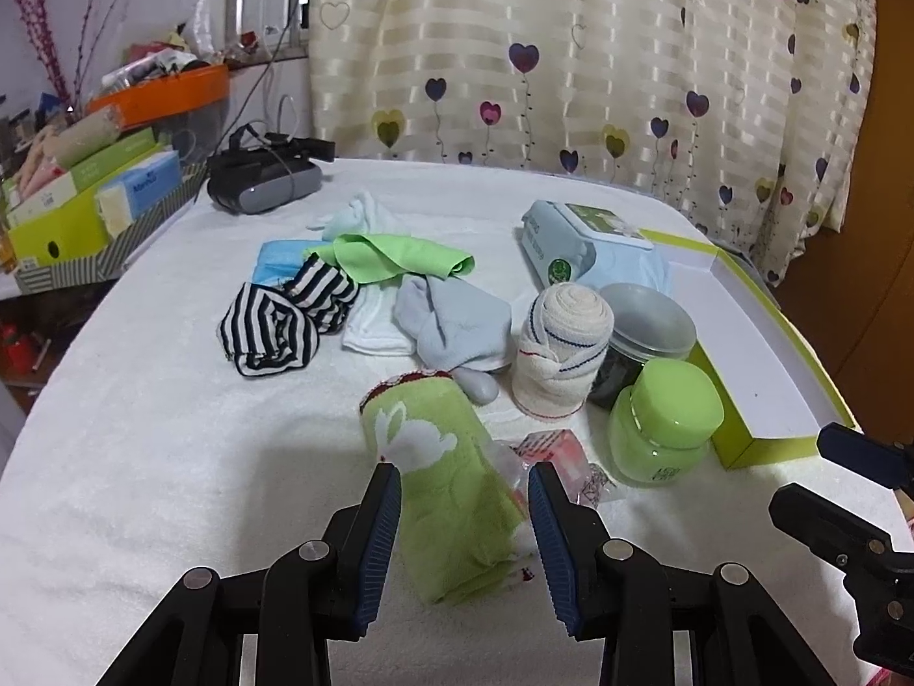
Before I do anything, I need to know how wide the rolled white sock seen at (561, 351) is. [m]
0.046
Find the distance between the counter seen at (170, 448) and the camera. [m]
0.187
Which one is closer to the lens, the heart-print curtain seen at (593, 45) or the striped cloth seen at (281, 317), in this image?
striped cloth
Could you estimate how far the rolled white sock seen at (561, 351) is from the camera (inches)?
7.6
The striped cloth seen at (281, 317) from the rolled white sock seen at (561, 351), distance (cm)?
17.1
